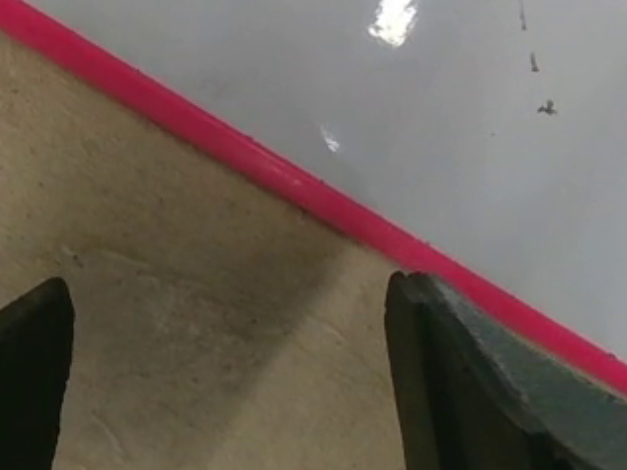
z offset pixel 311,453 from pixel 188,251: 0.026 m
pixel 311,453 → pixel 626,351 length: 0.073 m
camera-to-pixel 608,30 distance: 0.160 m
